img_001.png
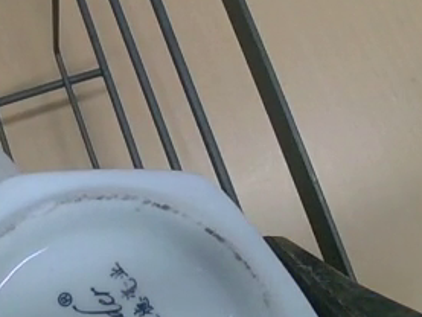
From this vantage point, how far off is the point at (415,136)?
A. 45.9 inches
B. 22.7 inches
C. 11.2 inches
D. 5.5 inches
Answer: C
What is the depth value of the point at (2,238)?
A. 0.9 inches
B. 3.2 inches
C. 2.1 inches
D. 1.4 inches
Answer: B
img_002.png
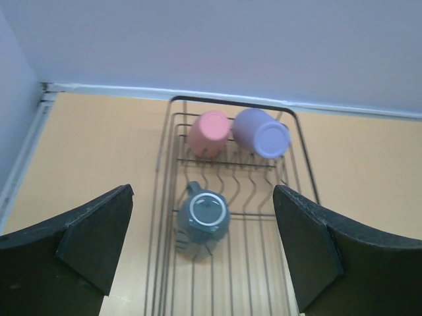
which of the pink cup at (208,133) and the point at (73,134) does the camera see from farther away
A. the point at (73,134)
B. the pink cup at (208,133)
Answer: A
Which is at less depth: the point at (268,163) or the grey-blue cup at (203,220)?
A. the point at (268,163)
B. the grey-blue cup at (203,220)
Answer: B
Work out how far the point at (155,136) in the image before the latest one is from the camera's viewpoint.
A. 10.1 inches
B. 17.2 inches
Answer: A
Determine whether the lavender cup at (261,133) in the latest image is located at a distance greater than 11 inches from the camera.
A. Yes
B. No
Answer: A
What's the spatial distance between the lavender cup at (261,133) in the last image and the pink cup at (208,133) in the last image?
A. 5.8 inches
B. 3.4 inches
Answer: B
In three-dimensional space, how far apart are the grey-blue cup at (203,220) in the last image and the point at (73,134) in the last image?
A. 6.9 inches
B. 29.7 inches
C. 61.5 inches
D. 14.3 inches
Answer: D
